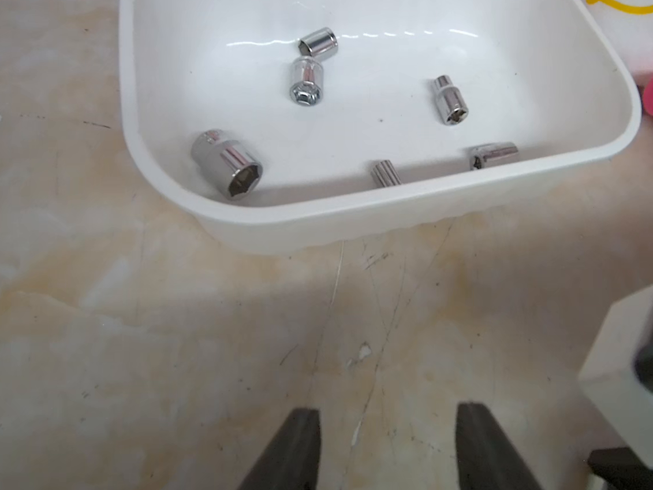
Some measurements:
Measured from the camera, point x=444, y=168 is 230 millimetres away.
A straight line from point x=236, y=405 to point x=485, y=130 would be 207 millimetres long.
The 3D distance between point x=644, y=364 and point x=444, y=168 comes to 166 millimetres.
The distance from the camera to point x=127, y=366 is 188 millimetres.
